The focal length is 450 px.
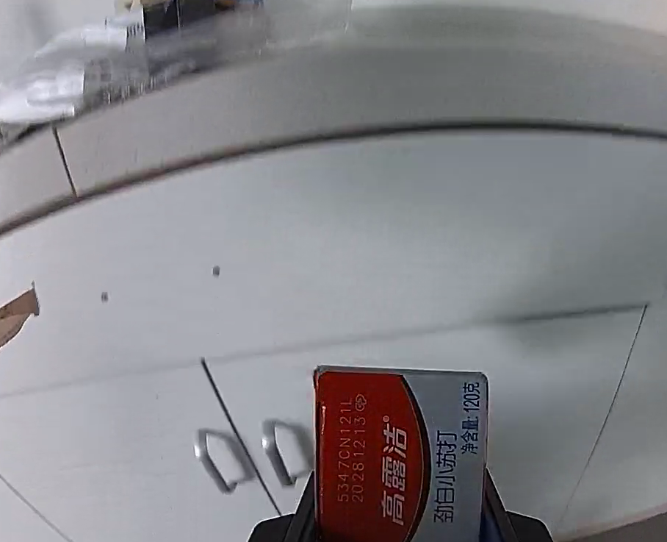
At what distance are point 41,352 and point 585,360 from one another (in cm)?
51.6

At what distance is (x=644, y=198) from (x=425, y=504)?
30.4cm

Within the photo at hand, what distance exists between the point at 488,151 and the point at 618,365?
28.8cm

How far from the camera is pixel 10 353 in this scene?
350 millimetres

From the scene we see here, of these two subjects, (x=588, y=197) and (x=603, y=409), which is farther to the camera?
(x=603, y=409)

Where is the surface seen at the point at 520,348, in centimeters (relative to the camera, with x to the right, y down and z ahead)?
(16.5, 6.5, 37.5)

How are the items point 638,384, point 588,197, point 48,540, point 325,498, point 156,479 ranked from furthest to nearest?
point 48,540
point 156,479
point 638,384
point 588,197
point 325,498

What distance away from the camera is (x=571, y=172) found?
274 mm

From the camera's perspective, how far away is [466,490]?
94 mm

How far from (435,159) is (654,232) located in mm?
197

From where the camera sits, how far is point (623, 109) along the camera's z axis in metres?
0.241

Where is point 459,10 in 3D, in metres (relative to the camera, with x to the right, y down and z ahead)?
(0.206, -0.492, 0.718)

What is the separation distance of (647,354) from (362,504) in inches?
16.92

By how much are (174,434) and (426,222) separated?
0.328m

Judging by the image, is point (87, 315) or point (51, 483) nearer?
point (87, 315)

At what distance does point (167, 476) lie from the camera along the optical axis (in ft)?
1.559

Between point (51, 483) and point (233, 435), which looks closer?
point (233, 435)

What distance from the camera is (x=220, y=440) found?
0.433 m

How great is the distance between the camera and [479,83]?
24.1cm

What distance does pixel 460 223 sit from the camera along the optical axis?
11.77 inches

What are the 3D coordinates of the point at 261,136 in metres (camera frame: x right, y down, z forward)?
(-0.043, -0.080, 0.258)

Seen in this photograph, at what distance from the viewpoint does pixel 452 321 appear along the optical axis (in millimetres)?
352

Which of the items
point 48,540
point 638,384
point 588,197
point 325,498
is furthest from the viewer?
point 48,540
